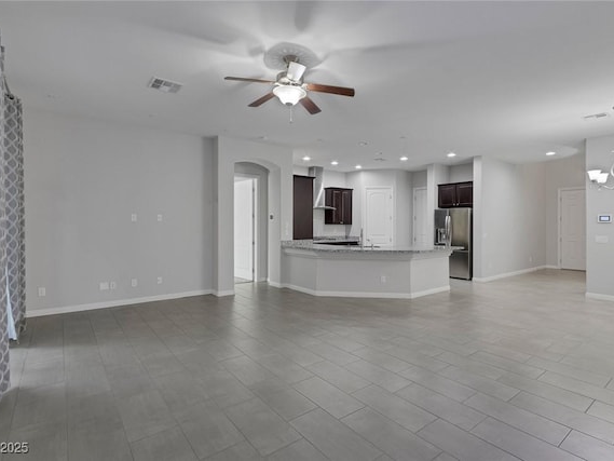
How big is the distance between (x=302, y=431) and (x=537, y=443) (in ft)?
4.72

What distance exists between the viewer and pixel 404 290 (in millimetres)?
6040

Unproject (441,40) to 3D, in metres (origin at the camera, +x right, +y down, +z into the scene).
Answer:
(1.15, -1.61, 2.89)

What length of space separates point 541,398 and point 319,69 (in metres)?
3.45

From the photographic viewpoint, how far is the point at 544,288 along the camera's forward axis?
23.4 ft

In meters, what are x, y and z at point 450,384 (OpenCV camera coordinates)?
(1.19, 1.28, 2.82)

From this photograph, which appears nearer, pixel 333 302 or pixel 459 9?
pixel 459 9

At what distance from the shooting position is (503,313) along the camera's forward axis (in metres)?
5.10

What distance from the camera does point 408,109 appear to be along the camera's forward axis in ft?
15.4

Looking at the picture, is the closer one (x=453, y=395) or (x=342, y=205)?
(x=453, y=395)

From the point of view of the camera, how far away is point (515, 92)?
4014mm

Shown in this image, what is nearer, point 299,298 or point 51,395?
point 51,395

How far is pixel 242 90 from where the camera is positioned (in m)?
4.08

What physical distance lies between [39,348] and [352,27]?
4416 millimetres

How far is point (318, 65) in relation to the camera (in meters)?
3.35

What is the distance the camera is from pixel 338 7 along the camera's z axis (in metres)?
2.46

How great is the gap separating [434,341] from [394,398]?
147 centimetres

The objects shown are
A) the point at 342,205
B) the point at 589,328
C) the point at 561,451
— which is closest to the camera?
the point at 561,451

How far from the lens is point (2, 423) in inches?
91.7

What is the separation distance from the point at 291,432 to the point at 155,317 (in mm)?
3311

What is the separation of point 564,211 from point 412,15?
402 inches

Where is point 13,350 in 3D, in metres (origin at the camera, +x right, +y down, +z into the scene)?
(-3.07, 1.25, 3.64)

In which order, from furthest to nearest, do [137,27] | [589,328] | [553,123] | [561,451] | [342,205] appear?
[342,205] > [553,123] > [589,328] > [137,27] > [561,451]
